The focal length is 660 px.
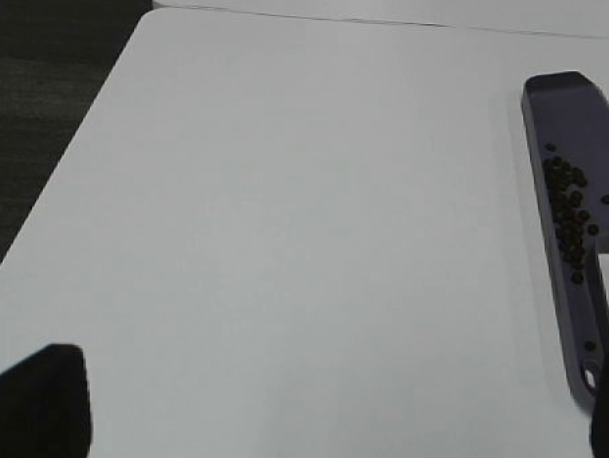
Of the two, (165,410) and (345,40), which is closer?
(165,410)

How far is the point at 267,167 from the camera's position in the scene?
510mm

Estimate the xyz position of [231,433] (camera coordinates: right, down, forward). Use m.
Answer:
(-0.040, 0.113, 0.373)

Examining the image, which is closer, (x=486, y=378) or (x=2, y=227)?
(x=486, y=378)

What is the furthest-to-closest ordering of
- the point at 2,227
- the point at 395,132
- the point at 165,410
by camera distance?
the point at 2,227 → the point at 395,132 → the point at 165,410

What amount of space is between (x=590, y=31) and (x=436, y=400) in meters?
0.43

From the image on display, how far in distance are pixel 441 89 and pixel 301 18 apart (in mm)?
167

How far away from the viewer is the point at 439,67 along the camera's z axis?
591mm

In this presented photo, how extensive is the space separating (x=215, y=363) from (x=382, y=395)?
101 millimetres

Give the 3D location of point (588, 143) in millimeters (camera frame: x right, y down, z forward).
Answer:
(223, -67, 509)

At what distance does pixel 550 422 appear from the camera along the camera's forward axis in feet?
1.22

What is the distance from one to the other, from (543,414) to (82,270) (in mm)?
302

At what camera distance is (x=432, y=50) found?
23.94 inches

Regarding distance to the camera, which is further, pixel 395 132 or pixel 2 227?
pixel 2 227

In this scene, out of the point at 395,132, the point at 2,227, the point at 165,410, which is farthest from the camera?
the point at 2,227

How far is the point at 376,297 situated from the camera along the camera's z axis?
429 millimetres

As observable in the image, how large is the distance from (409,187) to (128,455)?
263 millimetres

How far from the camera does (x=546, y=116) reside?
0.53 m

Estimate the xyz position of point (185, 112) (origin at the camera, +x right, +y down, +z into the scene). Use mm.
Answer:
(-98, -97, 554)

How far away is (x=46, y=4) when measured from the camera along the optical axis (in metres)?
2.05

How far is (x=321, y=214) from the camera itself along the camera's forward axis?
47.7cm

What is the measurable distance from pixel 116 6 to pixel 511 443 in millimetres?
1976

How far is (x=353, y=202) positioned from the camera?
484 mm
